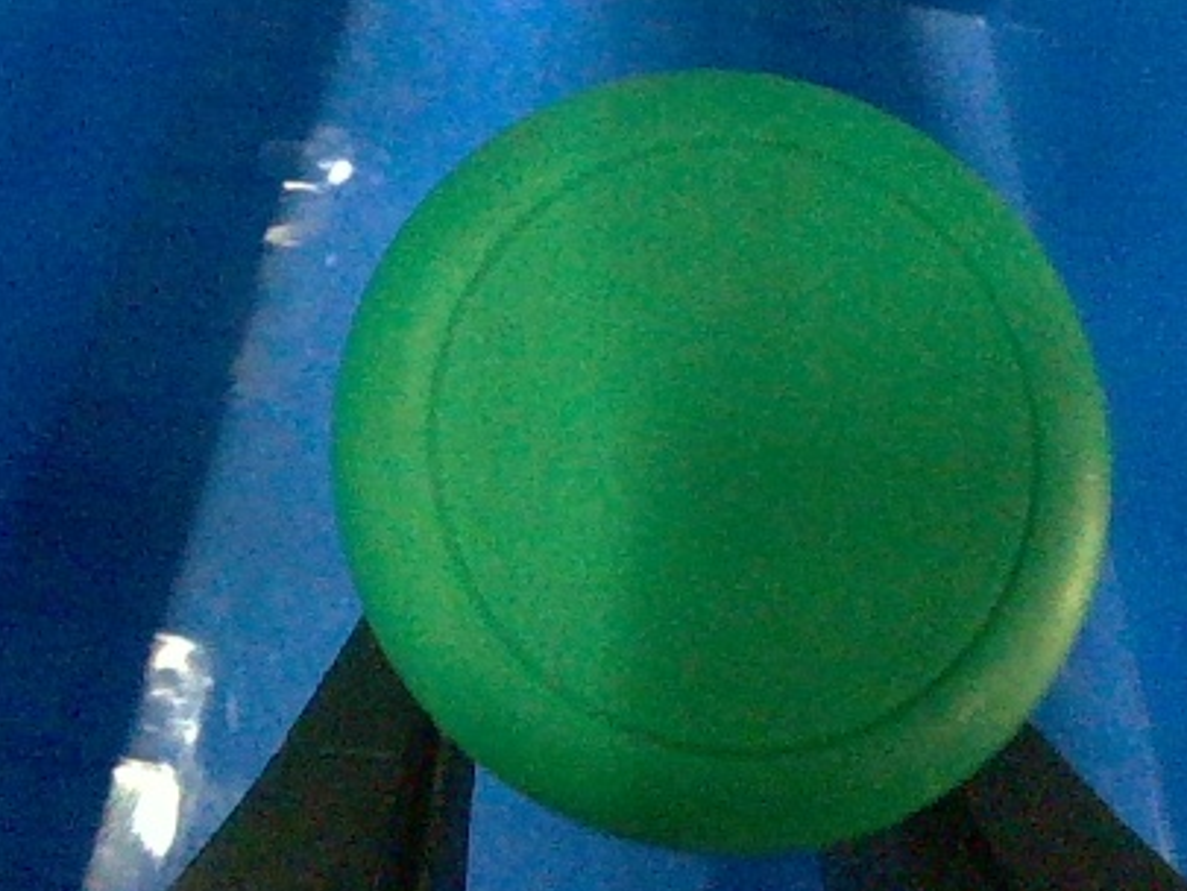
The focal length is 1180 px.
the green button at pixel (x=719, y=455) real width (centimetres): 4.3
